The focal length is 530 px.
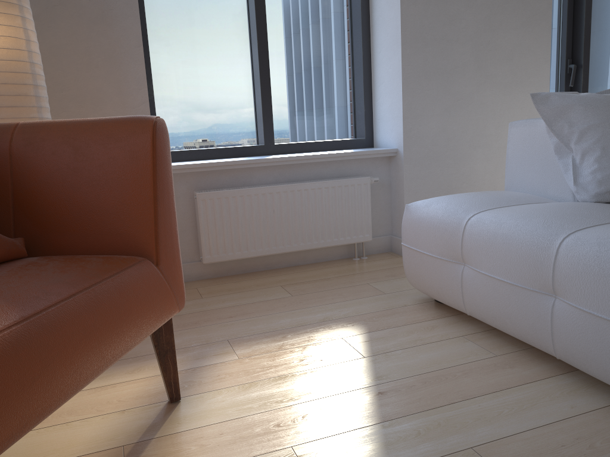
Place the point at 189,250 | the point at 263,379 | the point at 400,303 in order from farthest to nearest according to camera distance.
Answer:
the point at 189,250 → the point at 400,303 → the point at 263,379

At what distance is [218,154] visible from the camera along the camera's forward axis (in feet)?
9.38

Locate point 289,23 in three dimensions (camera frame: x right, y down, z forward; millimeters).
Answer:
(-87, -1169, 3009)

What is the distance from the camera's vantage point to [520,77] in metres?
3.05

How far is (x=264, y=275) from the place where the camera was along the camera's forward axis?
9.01 ft

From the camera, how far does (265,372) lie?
164cm

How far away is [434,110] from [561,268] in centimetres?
163

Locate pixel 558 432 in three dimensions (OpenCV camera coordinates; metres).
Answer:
(0.60, 0.48, 1.25)

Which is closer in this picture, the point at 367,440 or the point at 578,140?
the point at 367,440

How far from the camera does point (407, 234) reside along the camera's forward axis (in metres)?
2.18

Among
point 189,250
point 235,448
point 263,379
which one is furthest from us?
point 189,250

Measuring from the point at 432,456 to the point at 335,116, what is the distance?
7.65 ft

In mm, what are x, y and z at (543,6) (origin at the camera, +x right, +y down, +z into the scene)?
(1368, -1276, 3030)

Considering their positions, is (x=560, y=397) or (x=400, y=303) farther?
(x=400, y=303)

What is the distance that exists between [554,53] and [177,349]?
10.8 ft

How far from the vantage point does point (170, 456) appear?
1.24 m

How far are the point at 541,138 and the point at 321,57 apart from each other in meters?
1.44

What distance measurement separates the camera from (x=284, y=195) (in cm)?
271

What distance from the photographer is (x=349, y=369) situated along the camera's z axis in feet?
5.36

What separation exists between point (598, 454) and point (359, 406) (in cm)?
56

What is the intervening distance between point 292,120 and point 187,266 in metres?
1.07

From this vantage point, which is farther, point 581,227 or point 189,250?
point 189,250

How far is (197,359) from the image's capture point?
1770mm
